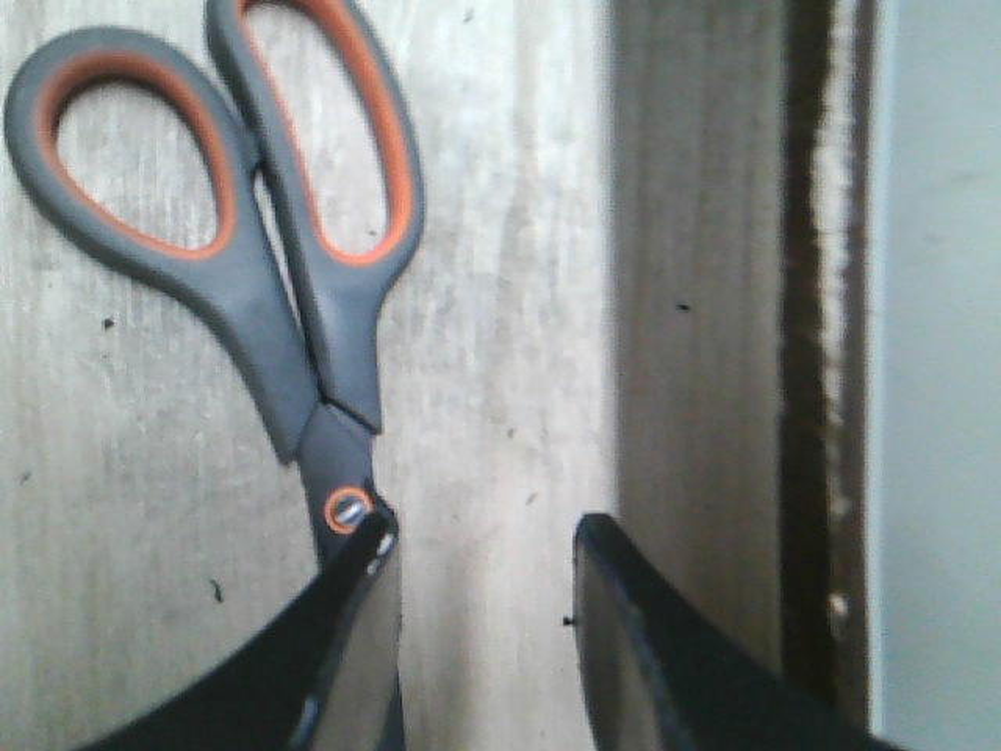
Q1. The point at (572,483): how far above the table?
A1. ~0 mm

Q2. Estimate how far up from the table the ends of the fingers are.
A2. ~63 mm

